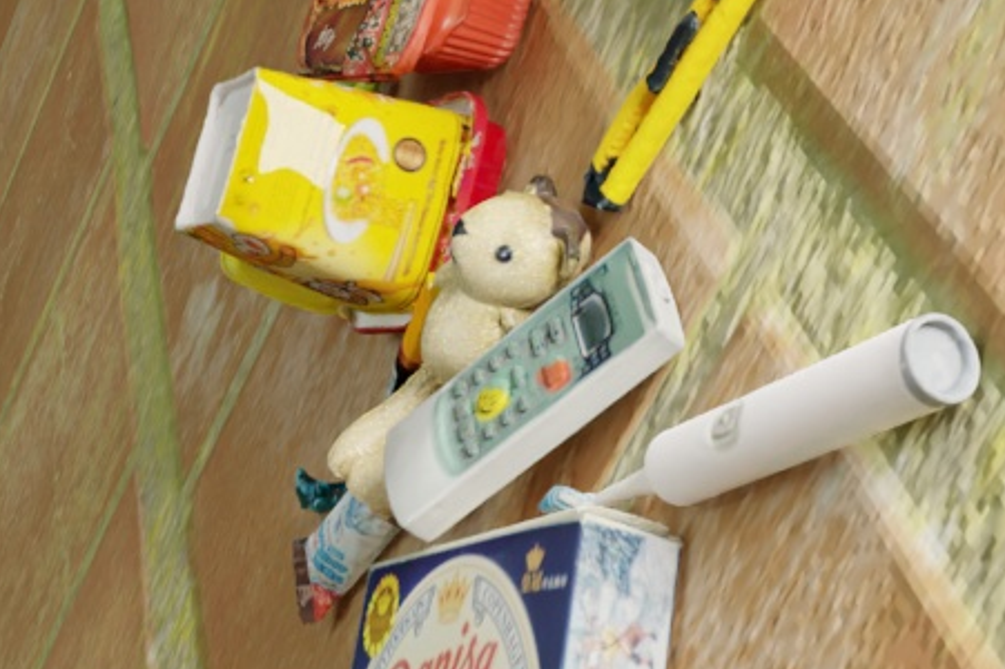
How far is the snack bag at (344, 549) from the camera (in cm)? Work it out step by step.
Endpoints: (385, 516), (301, 619)
Real size ≈ 6.1 cm
Size in pixels = sqrt((385 - 301)^2 + (619 - 516)^2) = 133 px
Focal length ≈ 2040 px
Depth = focal length * real size / size in pixels = 2040 * 6.1 / 133 = 93.6 cm
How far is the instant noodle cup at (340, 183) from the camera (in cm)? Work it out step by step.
Endpoints: (208, 104), (499, 192)
Real size ≈ 14.3 cm
Size in pixels = sqrt((499 - 208)^2 + (192 - 104)^2) = 304 px
Depth = focal length * real size / size in pixels = 2040 * 14.3 / 304 = 96.0 cm
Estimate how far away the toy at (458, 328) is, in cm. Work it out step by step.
Endpoints: (558, 197), (336, 478)
Real size ≈ 14.8 cm
Size in pixels = sqrt((558 - 336)^2 + (478 - 197)^2) = 358 px
Depth = focal length * real size / size in pixels = 2040 * 14.8 / 358 = 84.3 cm
